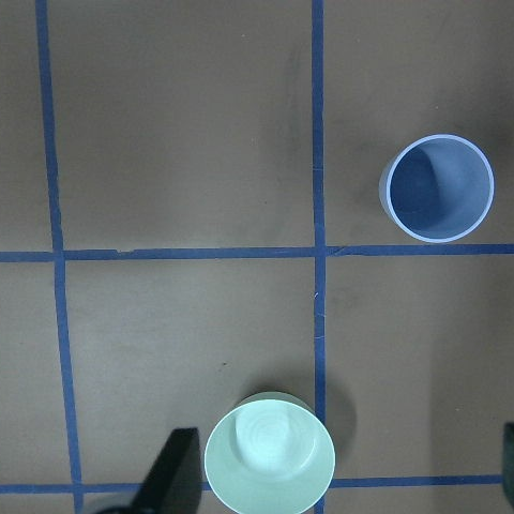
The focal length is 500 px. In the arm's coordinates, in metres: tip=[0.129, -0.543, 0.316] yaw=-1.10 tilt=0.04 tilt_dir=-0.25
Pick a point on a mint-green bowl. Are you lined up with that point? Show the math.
Mint-green bowl: pixel (269, 468)
Going straight down, the gripper lands at: (317, 290)
Offset right in the picture ≈ -0.052 m
Offset up in the picture ≈ -0.180 m
Picture right, in the arm's axes = (cos(yaw), sin(yaw)) = (cos(-1.10), sin(-1.10)) = (0.454, -0.891)
Picture up, in the arm's axes = (-sin(yaw), cos(yaw)) = (0.891, 0.454)
Move = offset right * picture right + offset up * picture up = -0.052 * (0.454, -0.891) + (-0.180) * (0.891, 0.454) = (-0.184, -0.035) m
Target = tip + move = (0.129, -0.543) + (-0.184, -0.035) = (-0.055, -0.578) m
Distance to move = sqrt((-0.184)^2 + (-0.035)^2) = 0.187 m
Lined up (within 0.02 m)? 0.187 >= 0.02, so no
